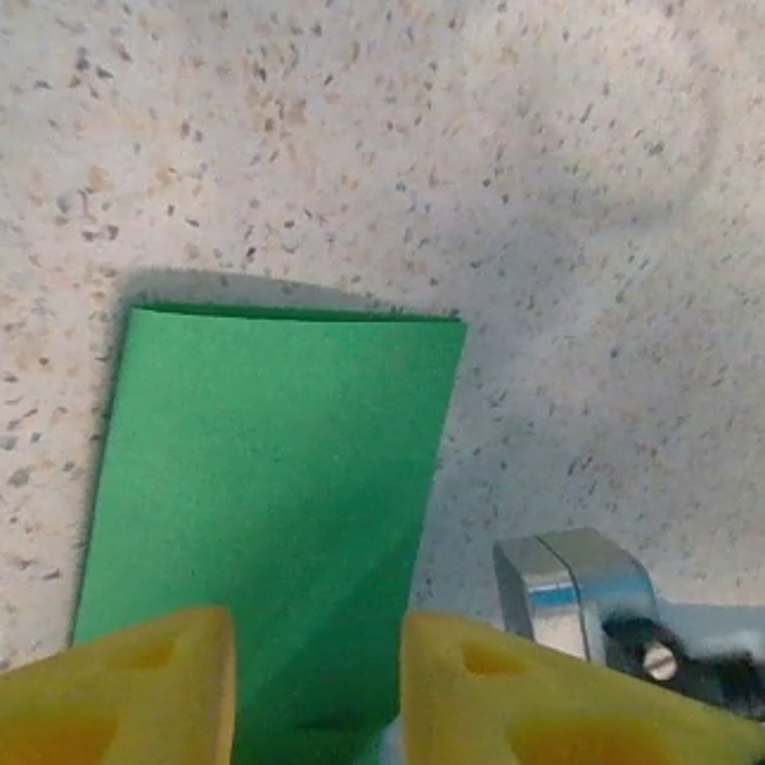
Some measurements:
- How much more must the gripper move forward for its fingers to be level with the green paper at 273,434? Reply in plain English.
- That'd be 0.093m.
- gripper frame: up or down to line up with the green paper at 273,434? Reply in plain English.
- Move down.
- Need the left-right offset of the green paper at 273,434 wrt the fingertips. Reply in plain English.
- Roughly 0.009m left.
